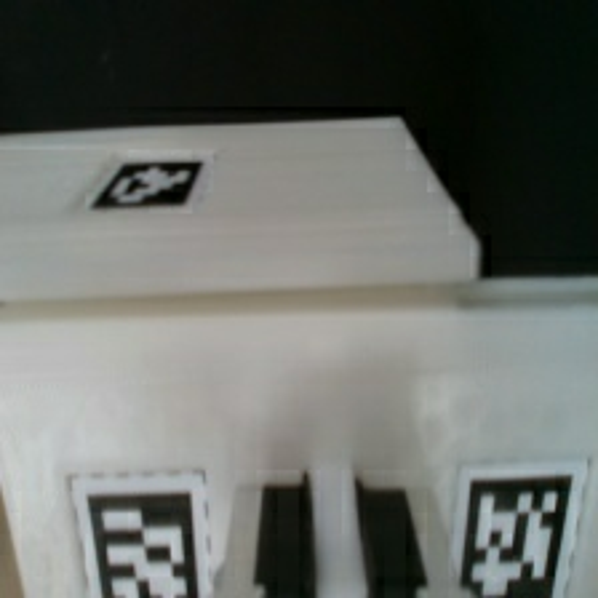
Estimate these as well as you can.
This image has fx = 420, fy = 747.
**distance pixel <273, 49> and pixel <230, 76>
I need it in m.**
0.013 m

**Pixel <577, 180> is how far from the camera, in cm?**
12.5 cm

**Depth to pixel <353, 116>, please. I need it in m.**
0.121 m

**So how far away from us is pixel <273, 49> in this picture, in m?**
0.116 m

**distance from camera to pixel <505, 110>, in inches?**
4.7 in

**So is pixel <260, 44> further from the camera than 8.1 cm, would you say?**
Yes

